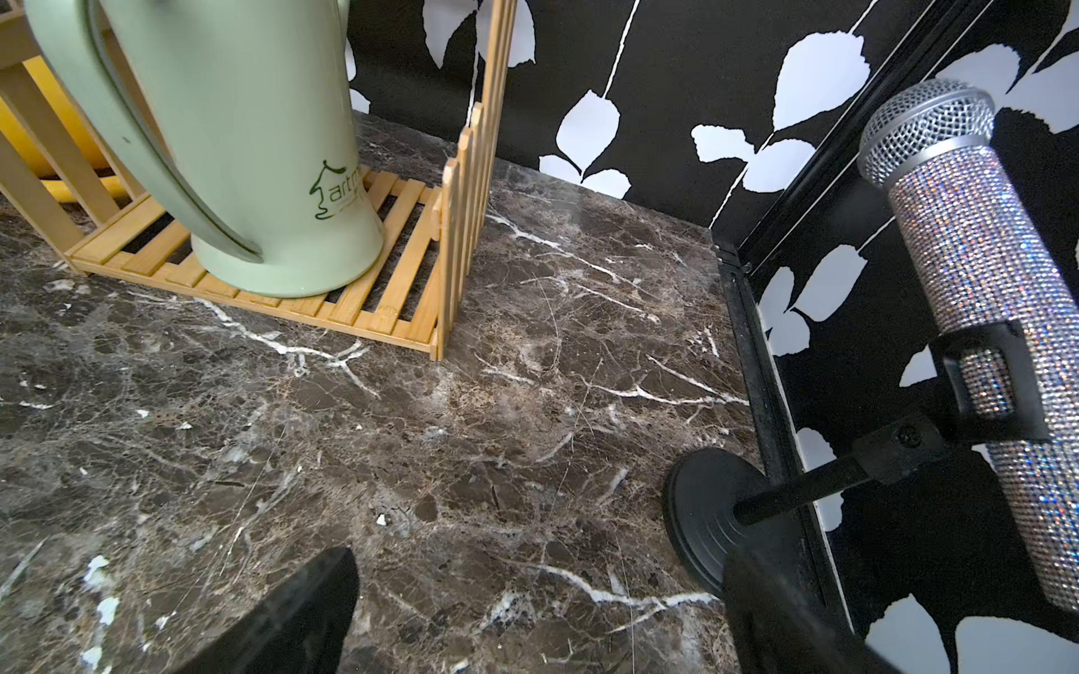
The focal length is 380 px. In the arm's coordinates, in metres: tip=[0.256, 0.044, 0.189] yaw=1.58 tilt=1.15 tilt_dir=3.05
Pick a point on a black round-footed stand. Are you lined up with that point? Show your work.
Black round-footed stand: pixel (718, 513)
Going straight down, the gripper lands at: (472, 626)
Error right in the picture ≈ 0.182 m
Error up in the picture ≈ 0.072 m
Picture right, in the arm's axes = (cos(yaw), sin(yaw)) = (cos(1.58), sin(1.58)) = (-0.009, 1.000)
Picture up, in the arm's axes = (-sin(yaw), cos(yaw)) = (-1.000, -0.009)
Move = error right × picture right + error up × picture up = 0.182 × (-0.009, 1.000) + 0.072 × (-1.000, -0.009) = (-0.074, 0.181) m
Goal = tip + move = (0.256, 0.044) + (-0.074, 0.181) = (0.182, 0.225) m
Distance to move = √((-0.074)² + 0.181²) = 0.196 m
Lined up (within 0.02 m)? 0.196 ≥ 0.02, so no
